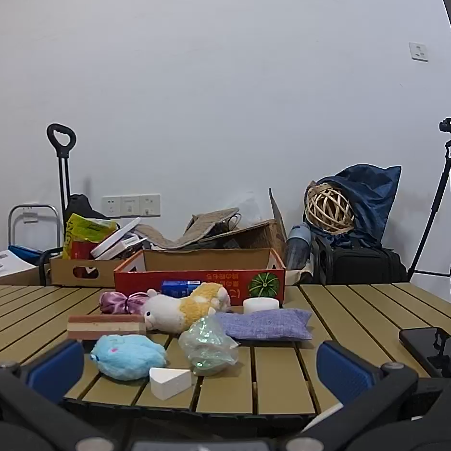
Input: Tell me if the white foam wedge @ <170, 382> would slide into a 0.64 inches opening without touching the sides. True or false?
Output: False.
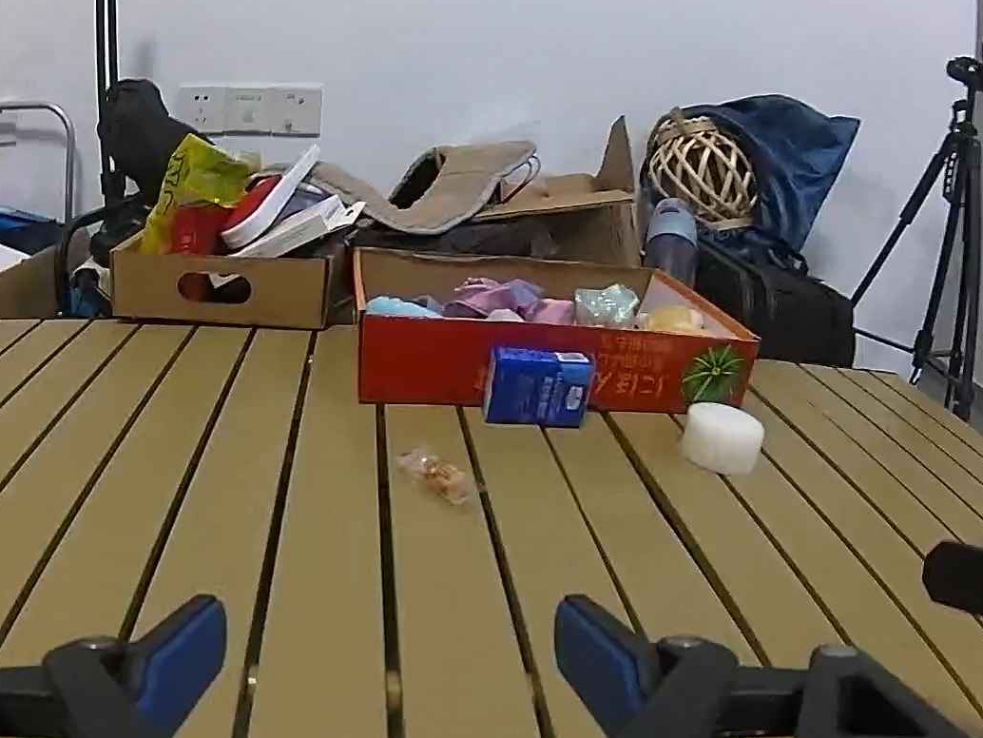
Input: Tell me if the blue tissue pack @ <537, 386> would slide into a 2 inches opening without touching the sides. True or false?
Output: False.
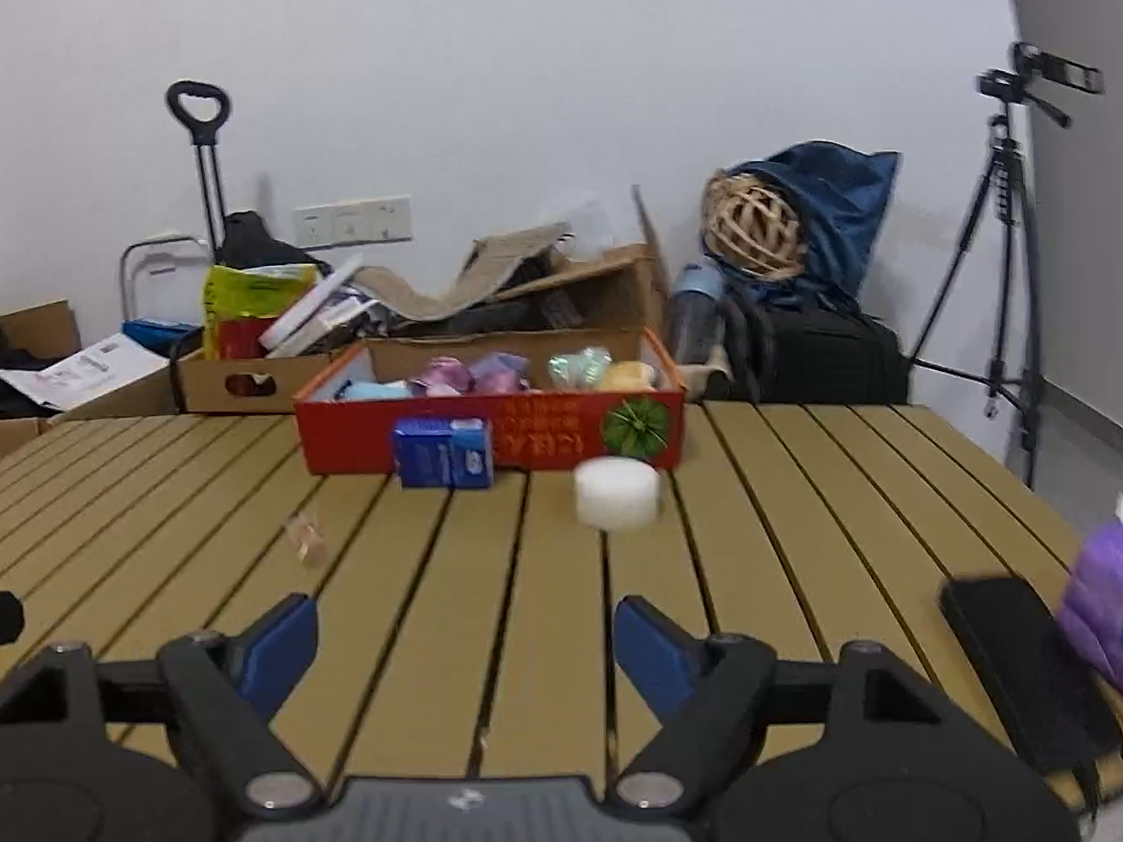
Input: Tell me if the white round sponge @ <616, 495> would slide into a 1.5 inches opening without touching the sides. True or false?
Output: False.
